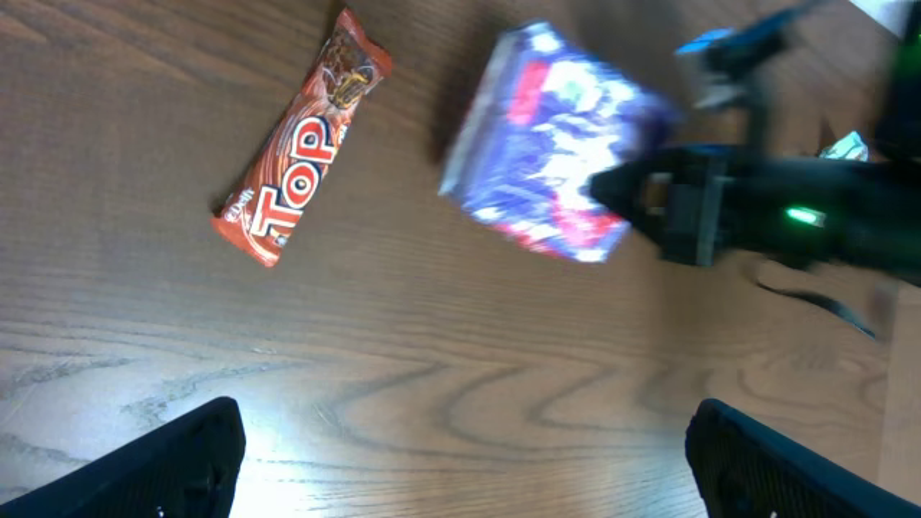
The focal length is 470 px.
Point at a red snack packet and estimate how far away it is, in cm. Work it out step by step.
Position in the image: (264, 209)
Edges: (240, 248), (369, 40)
Apparent size = √((369 - 240)² + (248 - 40)²) = 245 px
Physical size ≈ 17.1 cm
Depth = focal length × physical size / apparent size = 470 × 17.1 / 245 = 32.8 cm
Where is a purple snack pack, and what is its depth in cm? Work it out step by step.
Position in the image: (564, 120)
Edges: (516, 240), (595, 61)
Apparent size = √((595 - 516)² + (240 - 61)²) = 196 px
Physical size ≈ 12.9 cm
Depth = focal length × physical size / apparent size = 470 × 12.9 / 196 = 30.9 cm
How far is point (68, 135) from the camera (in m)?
0.273
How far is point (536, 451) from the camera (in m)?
0.439
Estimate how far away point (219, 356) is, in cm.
31.5
